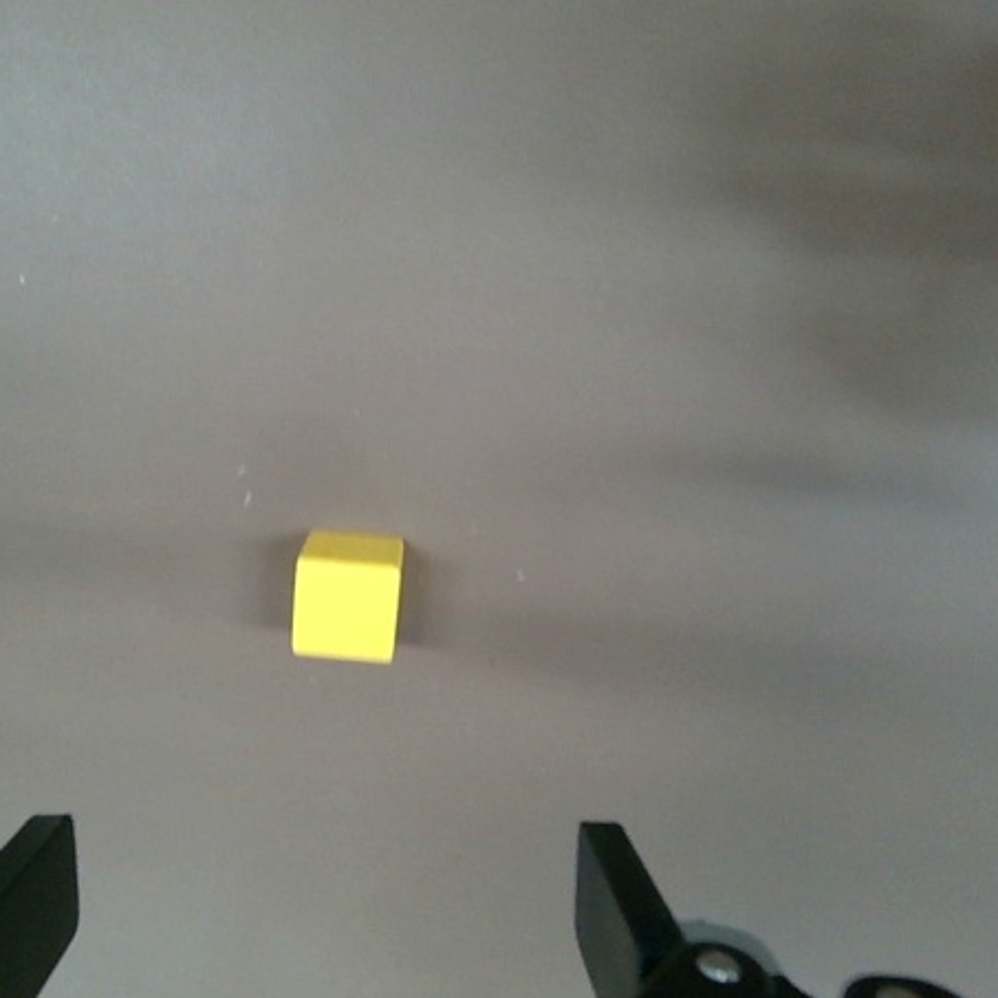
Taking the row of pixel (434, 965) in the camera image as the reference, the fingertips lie above it.
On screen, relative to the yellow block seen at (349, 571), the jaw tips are lower.
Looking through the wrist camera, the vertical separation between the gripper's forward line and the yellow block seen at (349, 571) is 1.2cm up.
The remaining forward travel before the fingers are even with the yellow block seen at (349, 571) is 25.0cm.
